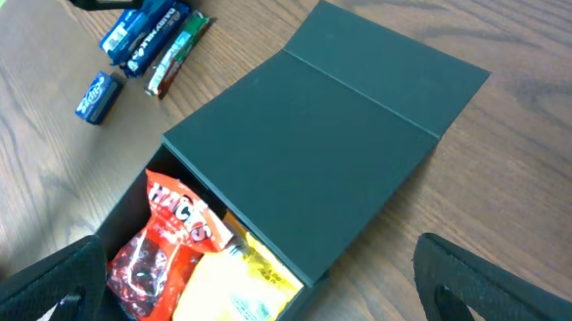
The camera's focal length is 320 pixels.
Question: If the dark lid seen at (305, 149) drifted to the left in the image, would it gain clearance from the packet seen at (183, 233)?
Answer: no

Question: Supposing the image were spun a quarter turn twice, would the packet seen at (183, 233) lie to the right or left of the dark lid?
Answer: right

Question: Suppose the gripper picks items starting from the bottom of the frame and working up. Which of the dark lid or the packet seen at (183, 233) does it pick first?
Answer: the packet

